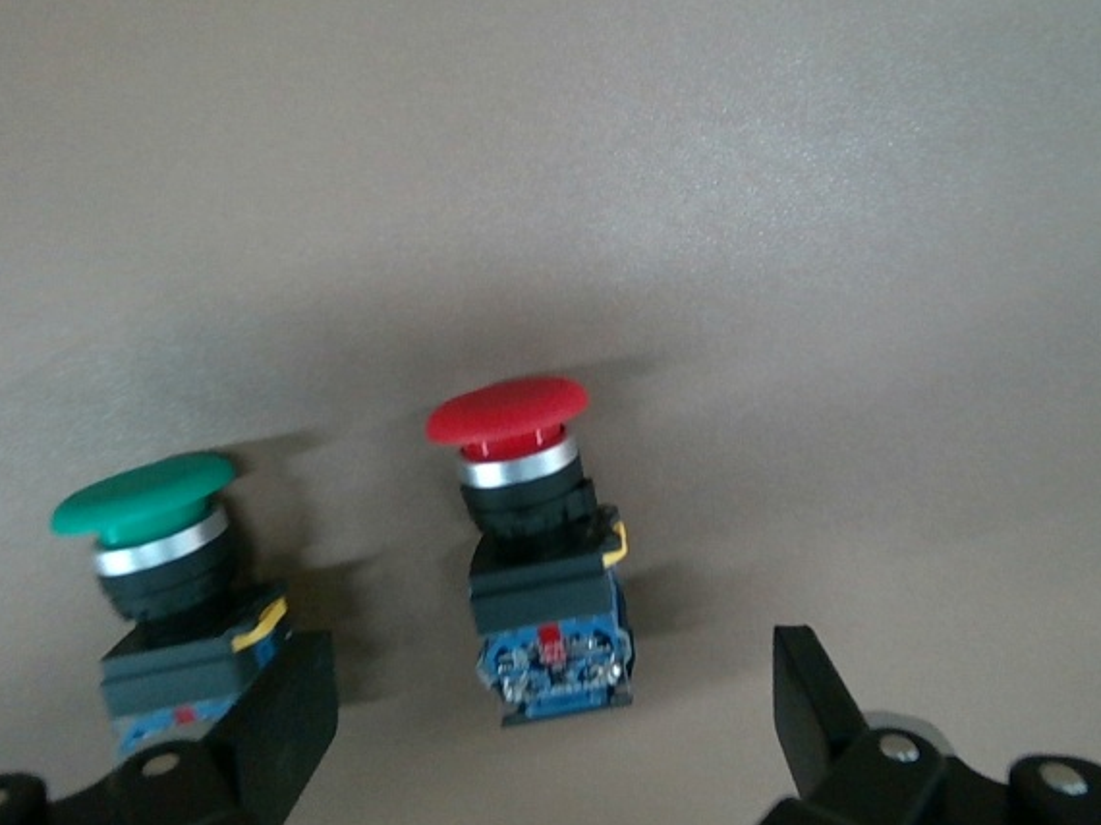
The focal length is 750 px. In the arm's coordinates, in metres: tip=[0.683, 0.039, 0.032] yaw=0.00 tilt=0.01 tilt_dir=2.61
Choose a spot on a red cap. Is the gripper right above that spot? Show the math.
Red cap: pixel (510, 420)
Going straight down, the gripper lands at: (557, 617)
Error right in the picture ≈ -0.010 m
Error up in the picture ≈ 0.047 m
Picture right, in the arm's axes = (cos(yaw), sin(yaw)) = (cos(0.00), sin(0.00)) = (1.000, 0.000)
Picture up, in the arm's axes = (-sin(yaw), cos(yaw)) = (0.000, 1.000)
Move = error right × picture right + error up × picture up = -0.010 × (1.000, 0.000) + 0.047 × (0.000, 1.000) = (-0.010, 0.047) m
New position = tip + move = (0.683, 0.039) + (-0.010, 0.047) = (0.673, 0.086) m
Length of the move = √((-0.010)² + 0.047²) = 0.048 m
Lined up (within 0.02 m)? 0.048 ≥ 0.02, so no
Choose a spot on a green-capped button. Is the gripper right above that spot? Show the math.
Green-capped button: pixel (145, 503)
Going straight down, the gripper lands at: (557, 617)
Error right in the picture ≈ -0.099 m
Error up in the picture ≈ 0.027 m
Picture right, in the arm's axes = (cos(yaw), sin(yaw)) = (cos(0.00), sin(0.00)) = (1.000, 0.000)
Picture up, in the arm's axes = (-sin(yaw), cos(yaw)) = (0.000, 1.000)
Move = error right × picture right + error up × picture up = -0.099 × (1.000, 0.000) + 0.027 × (0.000, 1.000) = (-0.099, 0.027) m
New position = tip + move = (0.683, 0.039) + (-0.099, 0.027) = (0.584, 0.066) m
Length of the move = √((-0.099)² + 0.027²) = 0.103 m
Lined up (within 0.02 m)? 0.103 ≥ 0.02, so no
